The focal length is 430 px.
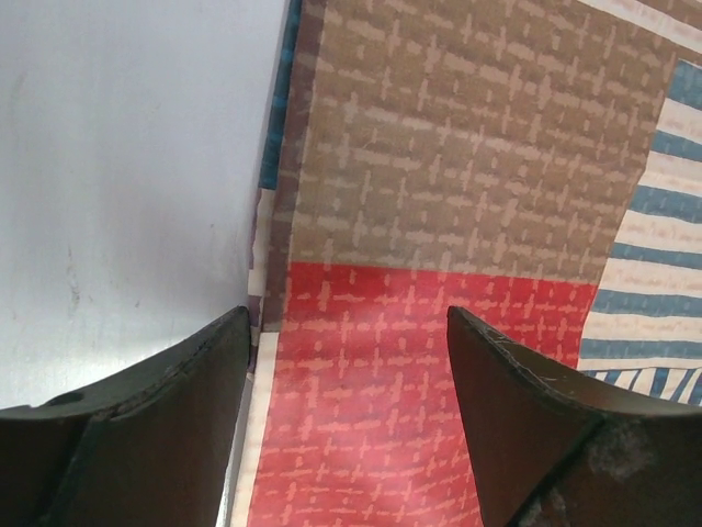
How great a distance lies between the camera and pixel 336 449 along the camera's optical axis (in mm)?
173

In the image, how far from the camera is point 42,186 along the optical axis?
0.392ft

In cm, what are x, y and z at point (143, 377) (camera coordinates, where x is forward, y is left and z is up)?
(8.7, 4.3, -2.3)

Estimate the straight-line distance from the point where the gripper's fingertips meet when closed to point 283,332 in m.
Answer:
0.02

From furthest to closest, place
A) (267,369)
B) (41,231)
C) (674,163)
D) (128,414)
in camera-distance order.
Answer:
(674,163)
(267,369)
(41,231)
(128,414)

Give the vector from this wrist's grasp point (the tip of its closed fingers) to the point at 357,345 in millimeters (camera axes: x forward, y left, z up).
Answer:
(18, -4, -13)

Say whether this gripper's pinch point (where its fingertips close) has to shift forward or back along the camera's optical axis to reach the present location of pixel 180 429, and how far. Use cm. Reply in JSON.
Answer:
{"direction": "back", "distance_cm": 6.0}

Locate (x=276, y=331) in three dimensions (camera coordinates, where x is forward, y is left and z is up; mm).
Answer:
(152, 27, -24)

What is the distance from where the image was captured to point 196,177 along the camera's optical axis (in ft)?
0.43

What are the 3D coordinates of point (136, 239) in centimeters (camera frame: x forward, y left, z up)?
(13.2, 6.7, 0.7)

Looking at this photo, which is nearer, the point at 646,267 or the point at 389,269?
the point at 389,269

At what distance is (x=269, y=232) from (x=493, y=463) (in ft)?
0.31

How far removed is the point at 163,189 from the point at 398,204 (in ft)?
0.26

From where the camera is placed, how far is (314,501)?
180mm

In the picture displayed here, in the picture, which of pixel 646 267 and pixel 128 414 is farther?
pixel 646 267

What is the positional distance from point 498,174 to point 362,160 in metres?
0.06

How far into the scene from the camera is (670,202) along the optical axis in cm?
20.8

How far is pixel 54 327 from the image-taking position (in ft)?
0.43

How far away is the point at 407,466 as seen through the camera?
0.19m

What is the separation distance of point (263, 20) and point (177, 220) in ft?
0.22

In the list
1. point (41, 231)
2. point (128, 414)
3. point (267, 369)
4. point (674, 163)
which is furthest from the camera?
point (674, 163)

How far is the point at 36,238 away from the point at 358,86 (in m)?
0.11

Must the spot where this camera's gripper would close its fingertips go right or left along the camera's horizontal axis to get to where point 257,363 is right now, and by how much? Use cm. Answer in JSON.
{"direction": "left", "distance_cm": 3.2}

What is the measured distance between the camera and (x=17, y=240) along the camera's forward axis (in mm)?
121

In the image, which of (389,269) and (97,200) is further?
(389,269)

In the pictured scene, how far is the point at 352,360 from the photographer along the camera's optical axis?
6.61 inches

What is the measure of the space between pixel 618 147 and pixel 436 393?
135 mm
